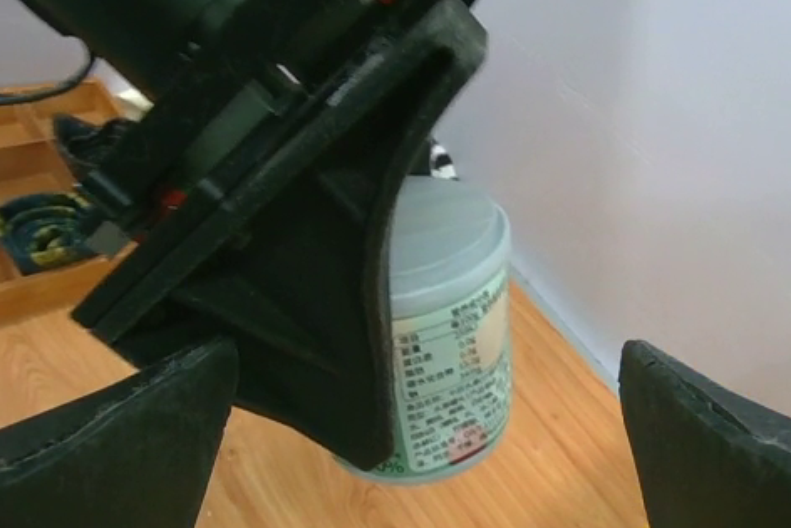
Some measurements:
To be in line with the white-lidded can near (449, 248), the fingertips should slide 0.6 cm right.
To be level with the white-lidded can, the gripper must still advance 3.2 cm.
